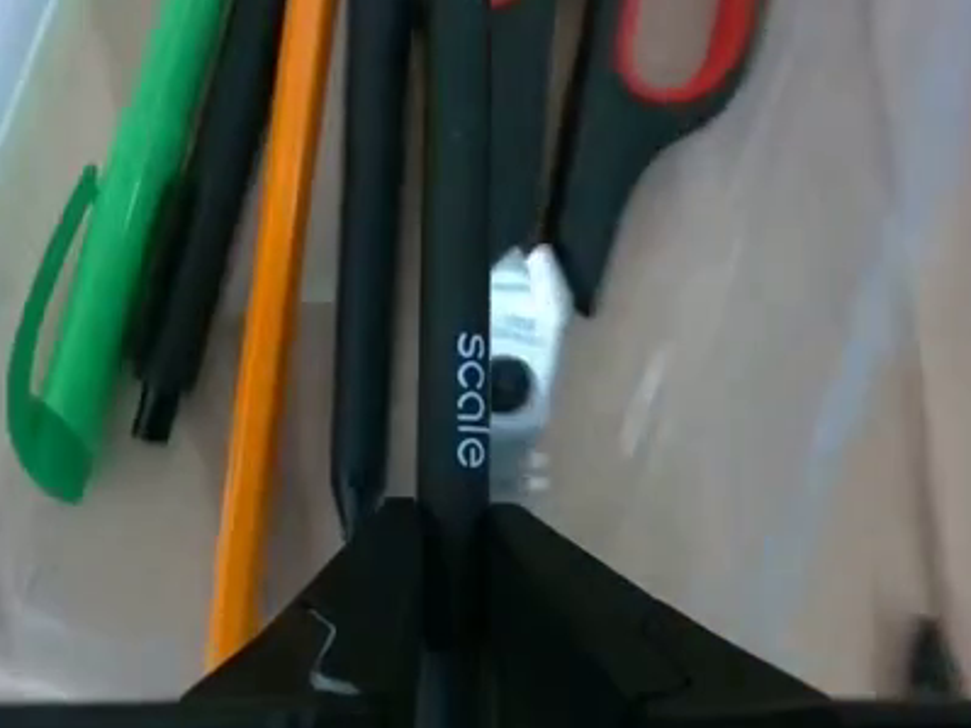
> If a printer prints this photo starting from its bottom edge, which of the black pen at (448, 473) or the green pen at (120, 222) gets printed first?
The black pen.
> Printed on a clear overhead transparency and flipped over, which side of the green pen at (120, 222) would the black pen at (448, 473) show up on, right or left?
Left.
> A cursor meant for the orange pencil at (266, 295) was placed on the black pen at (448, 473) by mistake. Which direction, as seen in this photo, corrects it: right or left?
Left.
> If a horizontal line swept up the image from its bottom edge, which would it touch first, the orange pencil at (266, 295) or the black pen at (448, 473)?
The black pen.
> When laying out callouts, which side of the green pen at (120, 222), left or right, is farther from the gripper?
Left.
